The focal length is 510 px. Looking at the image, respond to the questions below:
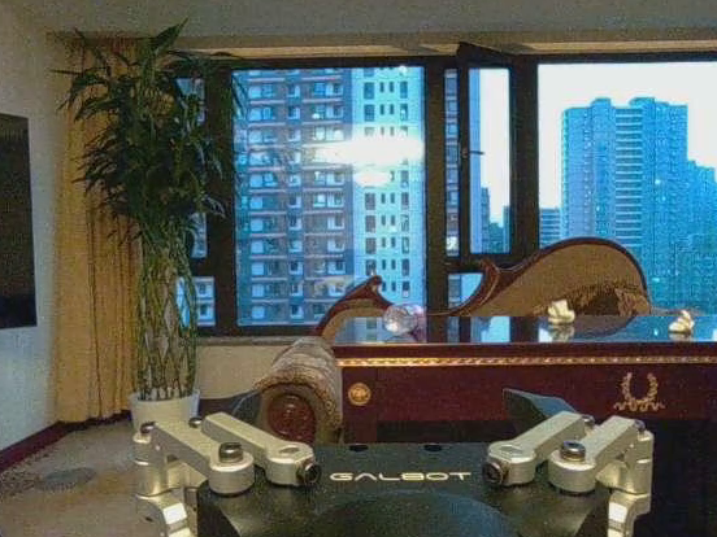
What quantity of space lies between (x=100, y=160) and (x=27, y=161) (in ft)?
0.774

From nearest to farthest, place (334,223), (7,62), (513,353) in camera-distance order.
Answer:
(513,353)
(7,62)
(334,223)

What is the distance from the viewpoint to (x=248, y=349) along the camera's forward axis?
2682 millimetres

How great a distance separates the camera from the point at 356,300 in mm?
2235

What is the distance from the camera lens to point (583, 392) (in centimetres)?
93.1

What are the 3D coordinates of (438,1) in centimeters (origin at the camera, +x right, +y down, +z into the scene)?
(34.4, -115.0, 222.7)

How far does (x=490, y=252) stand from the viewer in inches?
111.39

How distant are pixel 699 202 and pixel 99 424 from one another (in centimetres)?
346.0

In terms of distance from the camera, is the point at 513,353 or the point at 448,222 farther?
the point at 448,222

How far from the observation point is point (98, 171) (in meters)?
2.038

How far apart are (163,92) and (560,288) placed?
72.89 inches

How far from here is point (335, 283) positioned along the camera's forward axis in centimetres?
280.2

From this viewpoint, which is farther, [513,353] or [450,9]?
[450,9]

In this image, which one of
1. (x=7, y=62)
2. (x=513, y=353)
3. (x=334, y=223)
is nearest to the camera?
(x=513, y=353)

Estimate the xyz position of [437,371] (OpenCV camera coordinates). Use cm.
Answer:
(14.2, 18.7, 92.6)

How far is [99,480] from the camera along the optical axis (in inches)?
77.15

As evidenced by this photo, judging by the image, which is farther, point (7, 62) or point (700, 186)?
point (700, 186)

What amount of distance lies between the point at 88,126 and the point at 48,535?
1656mm

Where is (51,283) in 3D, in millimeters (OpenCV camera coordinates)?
(-1373, 67, 2275)

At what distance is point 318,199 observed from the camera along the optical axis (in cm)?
277.7

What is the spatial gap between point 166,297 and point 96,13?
1218 millimetres

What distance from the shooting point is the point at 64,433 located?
2371 millimetres

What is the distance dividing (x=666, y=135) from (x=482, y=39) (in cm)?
118.5
